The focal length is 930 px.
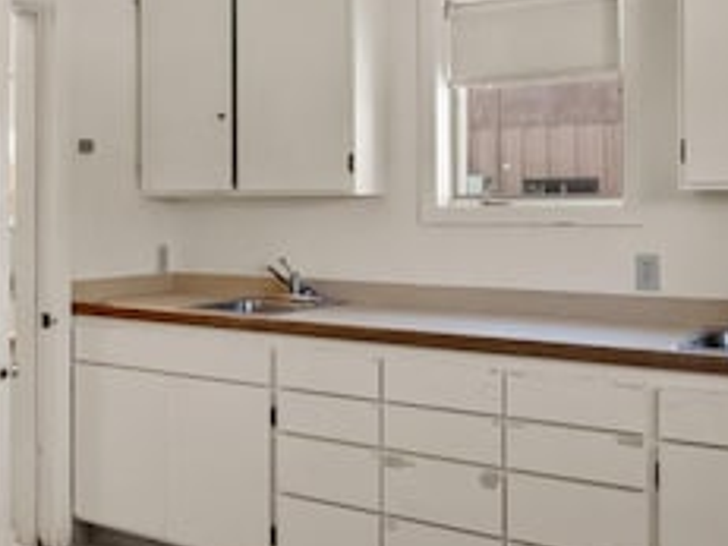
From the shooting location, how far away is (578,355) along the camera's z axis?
8.93ft

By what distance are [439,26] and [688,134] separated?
1.08m

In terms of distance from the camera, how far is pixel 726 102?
289cm

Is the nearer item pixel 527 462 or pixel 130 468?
pixel 527 462

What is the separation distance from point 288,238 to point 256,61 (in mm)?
763

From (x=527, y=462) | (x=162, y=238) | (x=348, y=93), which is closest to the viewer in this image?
(x=527, y=462)

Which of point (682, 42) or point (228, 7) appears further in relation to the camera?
point (228, 7)

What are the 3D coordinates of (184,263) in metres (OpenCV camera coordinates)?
(-0.83, -0.05, 4.20)

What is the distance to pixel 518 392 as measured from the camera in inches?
111

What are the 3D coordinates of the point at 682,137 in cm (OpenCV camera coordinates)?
(97, -43, 299)

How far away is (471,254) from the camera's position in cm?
358

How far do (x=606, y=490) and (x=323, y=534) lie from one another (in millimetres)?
967

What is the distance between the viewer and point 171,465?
11.4 feet

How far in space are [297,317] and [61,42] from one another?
1459mm

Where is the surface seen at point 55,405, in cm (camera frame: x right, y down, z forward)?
(-124, 52, 368)

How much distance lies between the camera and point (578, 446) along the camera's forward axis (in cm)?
275

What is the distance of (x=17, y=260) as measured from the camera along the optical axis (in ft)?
11.9

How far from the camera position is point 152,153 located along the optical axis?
3.93 m

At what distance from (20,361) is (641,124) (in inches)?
98.5

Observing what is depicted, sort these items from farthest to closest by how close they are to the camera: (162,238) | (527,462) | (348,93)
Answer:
(162,238), (348,93), (527,462)

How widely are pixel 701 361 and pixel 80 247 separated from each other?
237 centimetres

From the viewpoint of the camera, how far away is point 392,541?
306cm

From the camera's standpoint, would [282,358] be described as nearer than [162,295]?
Yes
